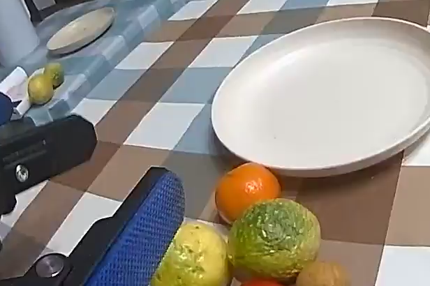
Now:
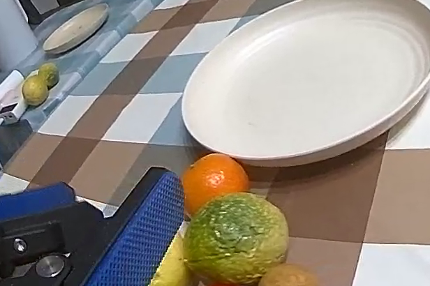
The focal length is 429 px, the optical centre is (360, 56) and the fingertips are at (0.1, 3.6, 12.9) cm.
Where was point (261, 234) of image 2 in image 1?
[301, 234]
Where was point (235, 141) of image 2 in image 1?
[265, 153]
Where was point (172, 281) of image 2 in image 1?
[215, 275]
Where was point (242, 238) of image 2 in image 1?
[286, 238]
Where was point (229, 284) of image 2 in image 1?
[269, 279]
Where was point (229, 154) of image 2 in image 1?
[262, 164]
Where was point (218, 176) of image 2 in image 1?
[256, 183]
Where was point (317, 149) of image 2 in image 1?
[343, 163]
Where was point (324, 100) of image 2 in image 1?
[345, 119]
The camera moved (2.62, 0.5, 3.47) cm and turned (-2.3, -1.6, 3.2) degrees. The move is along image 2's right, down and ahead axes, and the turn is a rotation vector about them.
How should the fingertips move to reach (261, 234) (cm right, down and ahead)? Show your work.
Same point in image 1: (301, 234)
Lens distortion: too large to triangulate
Depth ≈ 18.6 cm
Right of the camera ≈ -4.7 cm
Down from the camera ≈ 8.4 cm
From the fingertips = (right, down, depth) - fingertips = (-4.7, 8.4, 18.6) - (0.1, 3.6, 12.9) = (-4.8, 4.8, 5.7) cm
Is that point where the fingertips would close? no
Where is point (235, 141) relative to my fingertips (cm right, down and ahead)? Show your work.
Same point in image 1: (265, 153)
Lens distortion: small
Without the rotation = (265, 153) rotated by (2.3, 1.6, -3.2) degrees = (283, 139)
Disparity in x = 283 - 235 = 48 px
Pixels from centre = 283 - 360 = -77 px
Depth = (focal length * move right - pixels from centre * move ahead) / disparity = (429 * 2.62 - (-77) * 3.47) / 48 = (1123.98 - (-267.19)) / 48 = 1391.17 / 48 = 29.0 cm
Right of the camera ≈ -8.8 cm
Down from the camera ≈ 6.0 cm
From the fingertips = (right, down, depth) - fingertips = (-8.8, 6.0, 29.0) - (0.1, 3.6, 12.9) = (-8.9, 2.4, 16.1) cm
Is that point where the fingertips would close? no
